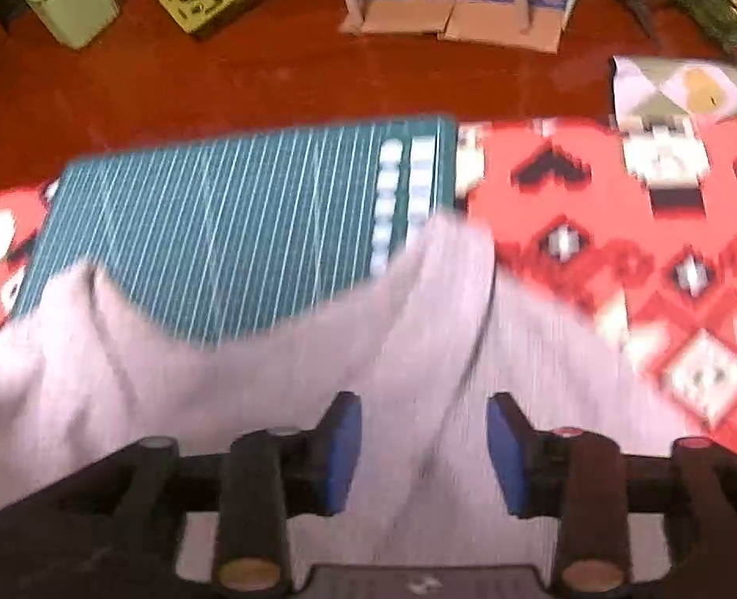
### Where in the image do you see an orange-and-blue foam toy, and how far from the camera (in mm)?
Not visible.

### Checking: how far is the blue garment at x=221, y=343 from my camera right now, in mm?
Can't see any blue garment.

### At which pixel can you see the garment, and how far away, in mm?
x=256, y=379, 279 mm

